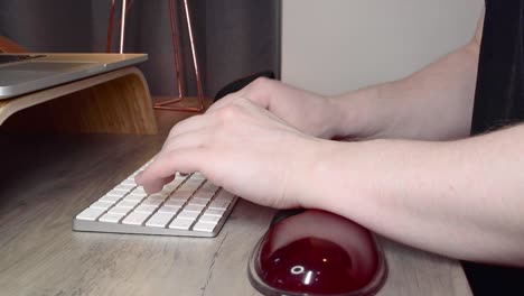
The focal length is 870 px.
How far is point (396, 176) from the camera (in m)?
0.577
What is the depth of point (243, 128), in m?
0.661
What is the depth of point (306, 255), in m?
0.544
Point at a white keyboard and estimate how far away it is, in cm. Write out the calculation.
Pixel: (160, 209)
Opposite edges: (73, 219), (235, 202)
Span in pixels = √((235 − 73)² + (219 − 202)²) = 163 px
True span ≈ 12.5 cm
Depth = focal length × true span / span in pixels = 870 × 12.5 / 163 = 66.7 cm
